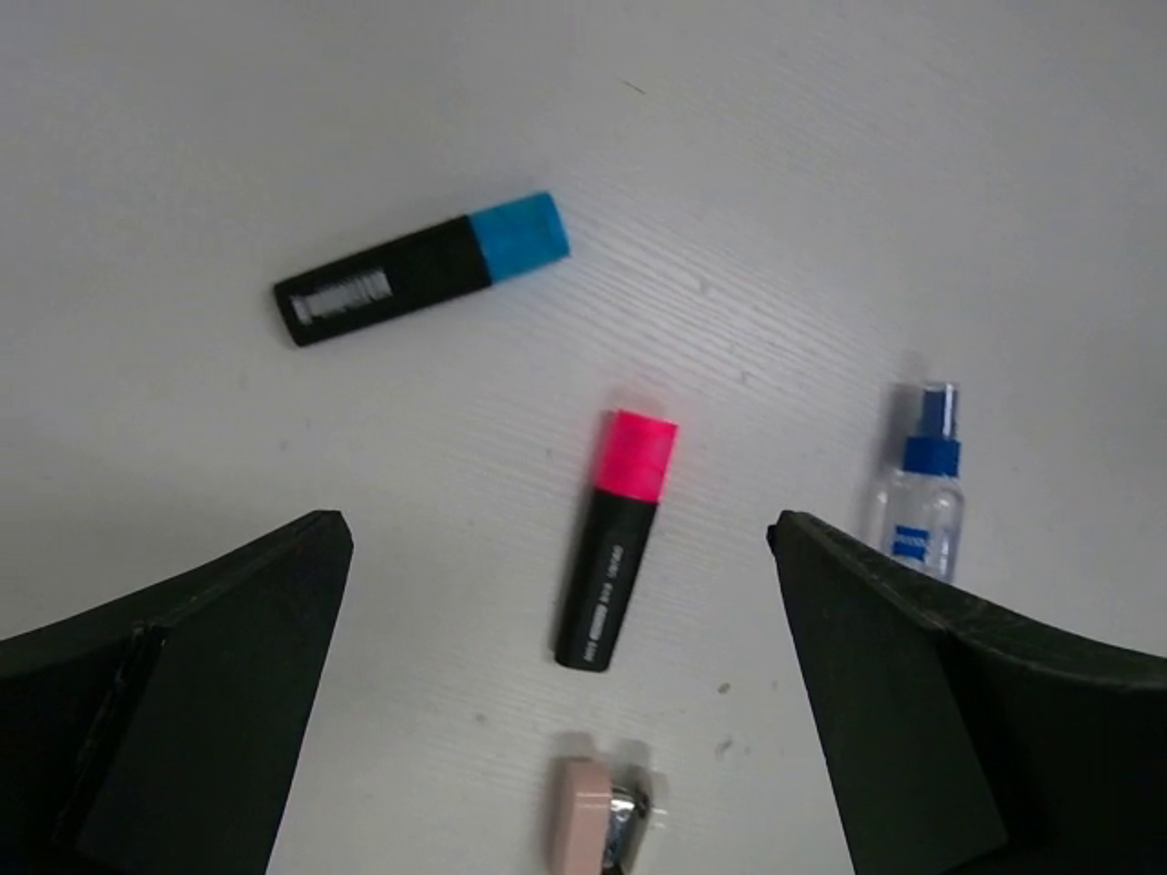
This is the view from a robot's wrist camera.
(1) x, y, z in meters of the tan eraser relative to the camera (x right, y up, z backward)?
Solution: [-0.001, -0.139, -0.278]
